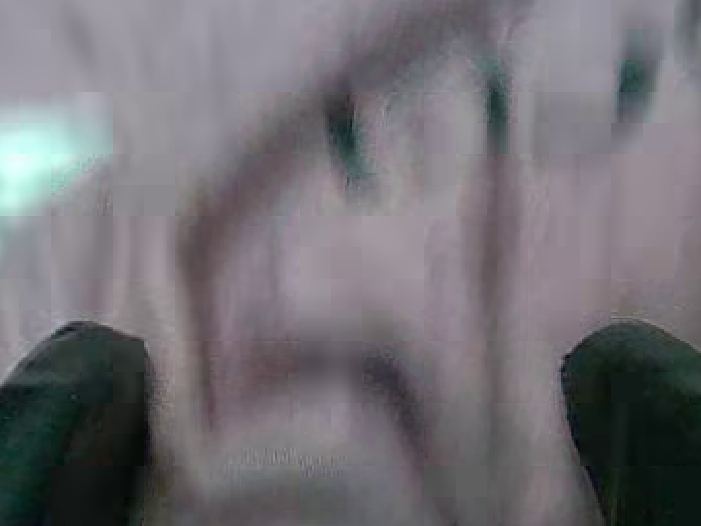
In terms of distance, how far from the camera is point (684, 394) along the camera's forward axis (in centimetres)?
7.8

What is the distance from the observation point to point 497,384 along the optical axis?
0.356ft

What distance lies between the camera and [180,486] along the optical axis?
95 millimetres

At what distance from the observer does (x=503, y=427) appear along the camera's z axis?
105 millimetres

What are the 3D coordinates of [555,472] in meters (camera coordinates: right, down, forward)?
(0.026, 0.027, 0.103)

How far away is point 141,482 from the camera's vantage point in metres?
0.09

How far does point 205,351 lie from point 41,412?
1.65 inches

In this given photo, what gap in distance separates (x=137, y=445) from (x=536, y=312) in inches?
2.39

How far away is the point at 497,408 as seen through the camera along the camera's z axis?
106 millimetres

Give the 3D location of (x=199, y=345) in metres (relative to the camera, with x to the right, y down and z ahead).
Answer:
(-0.022, 0.012, 0.114)

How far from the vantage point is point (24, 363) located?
83 millimetres

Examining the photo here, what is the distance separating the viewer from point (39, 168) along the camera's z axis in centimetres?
20.2

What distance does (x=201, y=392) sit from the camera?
106 millimetres

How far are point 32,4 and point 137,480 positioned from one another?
0.24 m

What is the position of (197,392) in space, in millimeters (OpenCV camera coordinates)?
(-21, 18, 106)

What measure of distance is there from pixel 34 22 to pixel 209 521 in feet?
0.74

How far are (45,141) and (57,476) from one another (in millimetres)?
166
